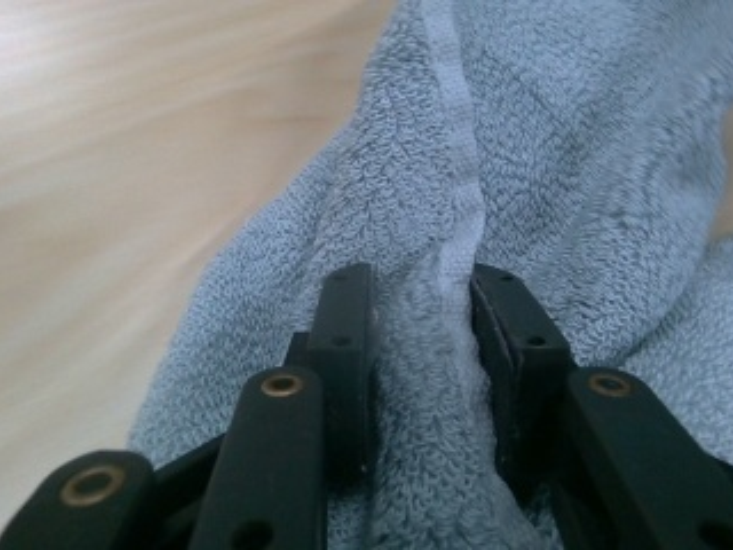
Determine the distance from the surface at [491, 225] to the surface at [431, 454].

Roughly 0.084 m

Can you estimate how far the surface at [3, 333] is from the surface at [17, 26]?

Roughly 0.108 m

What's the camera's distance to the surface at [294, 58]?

Roughly 0.196 m

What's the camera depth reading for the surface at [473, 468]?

Roughly 0.075 m

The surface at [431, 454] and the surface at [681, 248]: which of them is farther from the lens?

The surface at [681, 248]

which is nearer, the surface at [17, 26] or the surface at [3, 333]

The surface at [3, 333]

